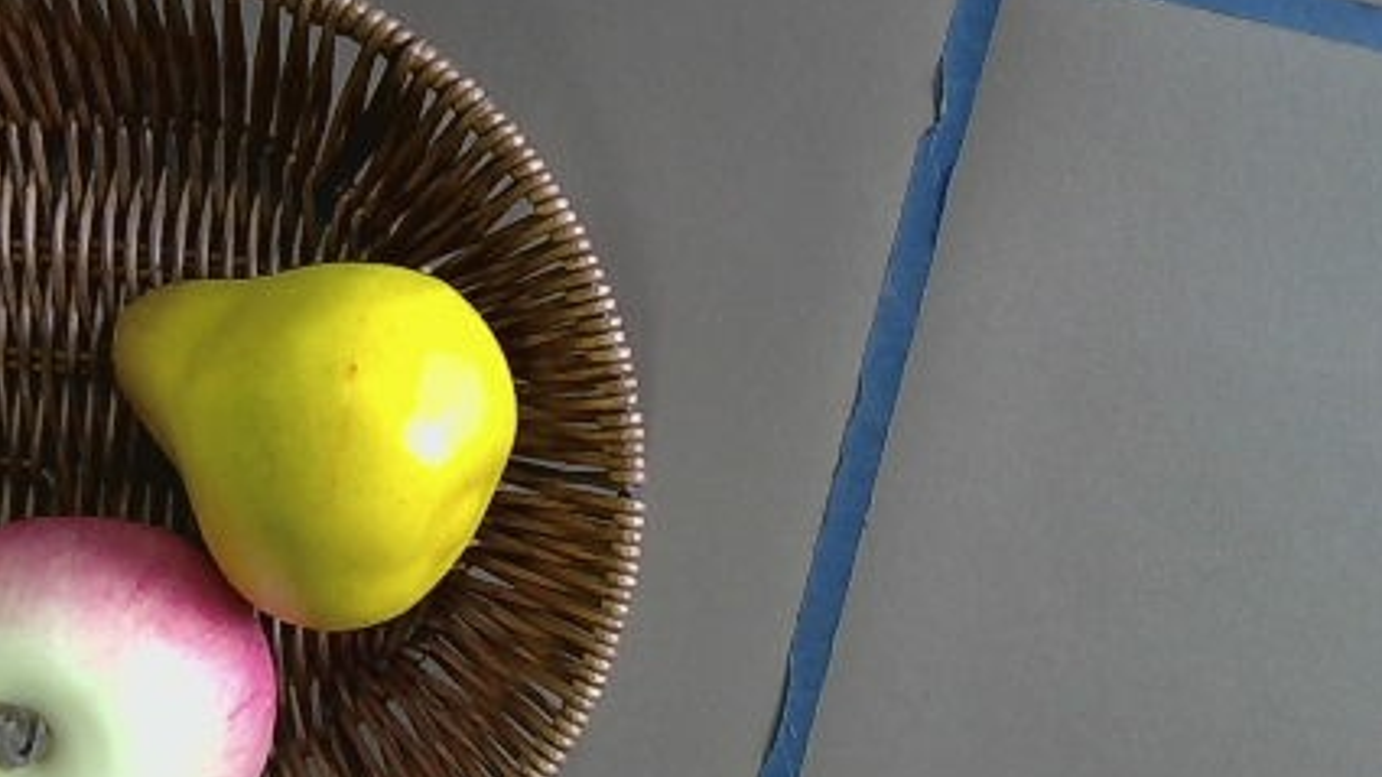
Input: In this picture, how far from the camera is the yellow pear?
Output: 283 mm
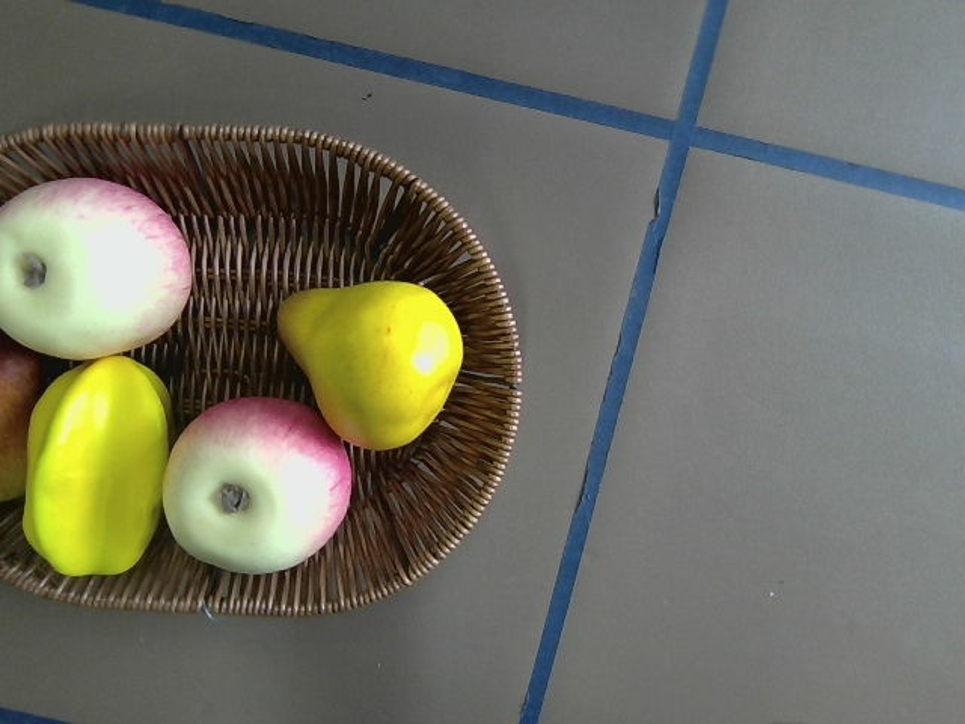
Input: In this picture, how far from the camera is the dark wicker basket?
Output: 348 mm
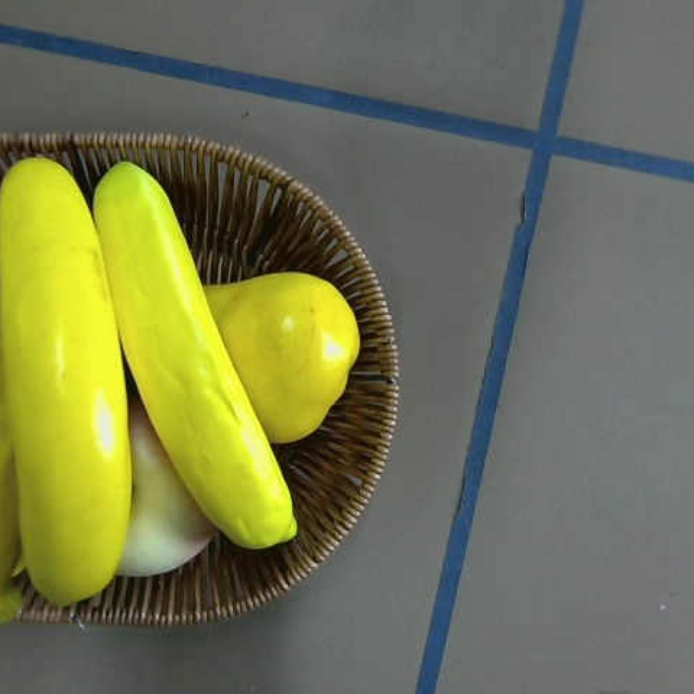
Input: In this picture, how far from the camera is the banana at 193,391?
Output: 252 mm
